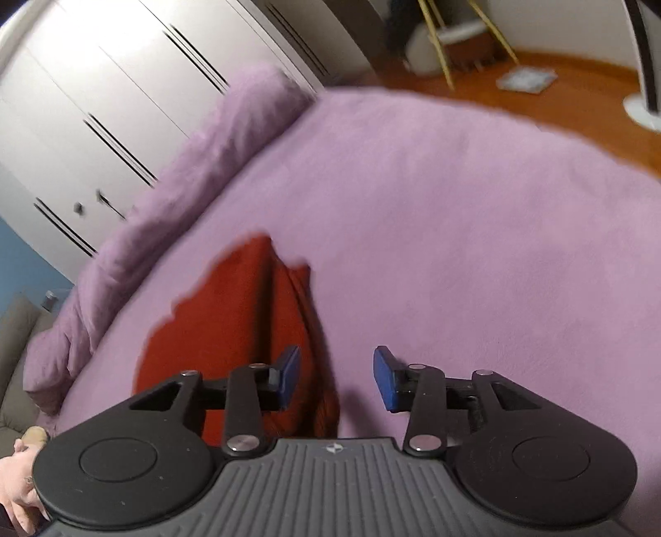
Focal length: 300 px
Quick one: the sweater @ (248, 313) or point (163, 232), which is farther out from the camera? Point (163, 232)
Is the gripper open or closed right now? The gripper is open.
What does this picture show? It shows a bed with a purple cover and a rust-red piece of fabric on it, seen from just behind a robot gripper.
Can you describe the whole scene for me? A dark gripper with blue-tipped fingers is in front of a bed covered in light purple bedding, with a crumpled rust-red cloth item lying on it. Behind the bed are white cabinets with long black handles and a wooden floor. A grey cushioned seat and part of a pink soft toy can be seen at the left edge.
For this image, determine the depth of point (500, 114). Approx. 25.0 centimeters
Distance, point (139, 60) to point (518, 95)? Approx. 217.9 centimeters
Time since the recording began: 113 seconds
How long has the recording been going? 113 seconds
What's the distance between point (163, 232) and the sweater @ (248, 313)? Approx. 66.0 centimeters
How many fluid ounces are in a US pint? There are 16 US fluid ounces in a US pint.
